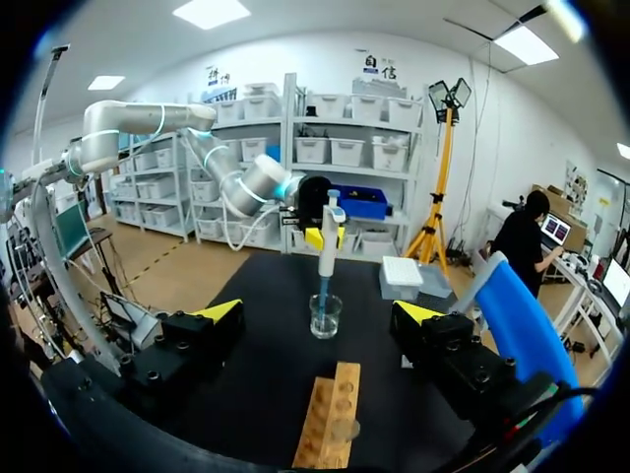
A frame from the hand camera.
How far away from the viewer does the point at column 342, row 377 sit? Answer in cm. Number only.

24.2

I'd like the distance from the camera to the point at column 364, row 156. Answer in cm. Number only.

181.9

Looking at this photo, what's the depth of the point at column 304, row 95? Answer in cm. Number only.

186.5

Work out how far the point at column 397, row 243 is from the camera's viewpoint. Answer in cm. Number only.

225.6

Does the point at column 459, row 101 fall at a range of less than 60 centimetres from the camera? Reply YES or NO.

NO

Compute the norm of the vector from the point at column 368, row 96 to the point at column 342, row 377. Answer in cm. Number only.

183.4

